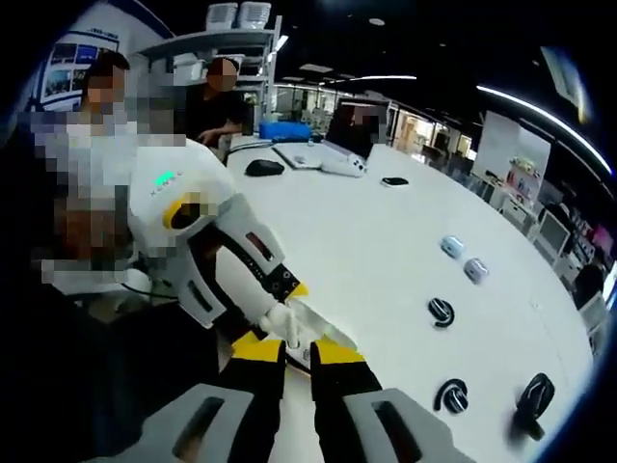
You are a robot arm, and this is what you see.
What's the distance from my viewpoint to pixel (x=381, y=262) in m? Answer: 0.273 meters
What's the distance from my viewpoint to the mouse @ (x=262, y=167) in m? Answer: 0.480 meters
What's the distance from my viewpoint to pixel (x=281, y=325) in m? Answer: 0.132 meters
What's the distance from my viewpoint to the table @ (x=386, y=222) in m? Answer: 0.365 meters
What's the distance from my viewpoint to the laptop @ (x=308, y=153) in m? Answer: 0.659 meters
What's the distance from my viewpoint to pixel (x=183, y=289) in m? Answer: 0.126 meters
